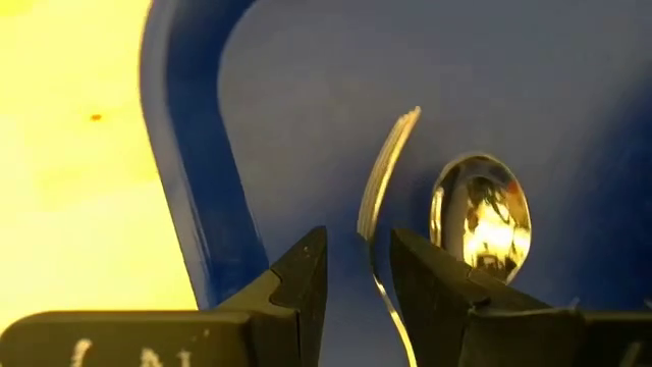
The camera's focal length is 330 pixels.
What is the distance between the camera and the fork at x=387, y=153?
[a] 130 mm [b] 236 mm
[a]
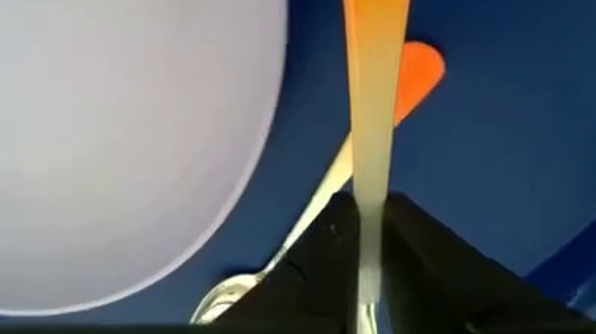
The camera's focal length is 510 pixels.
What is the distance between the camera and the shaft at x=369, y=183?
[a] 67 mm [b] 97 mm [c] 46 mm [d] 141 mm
[b]
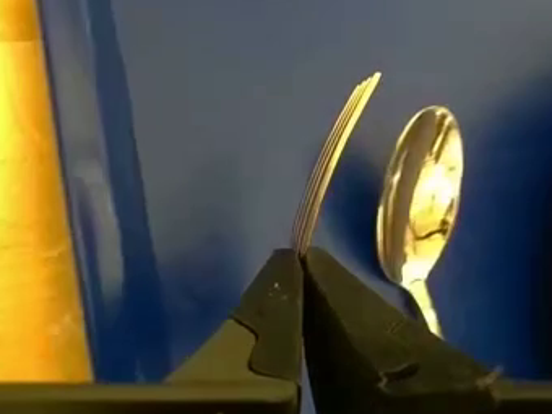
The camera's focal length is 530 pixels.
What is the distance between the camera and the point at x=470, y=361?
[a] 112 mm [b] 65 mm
[b]
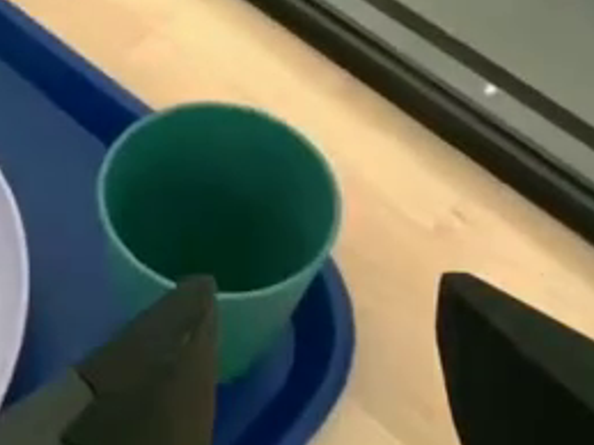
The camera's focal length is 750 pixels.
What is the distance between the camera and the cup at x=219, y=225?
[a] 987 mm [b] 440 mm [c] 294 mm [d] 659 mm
[c]
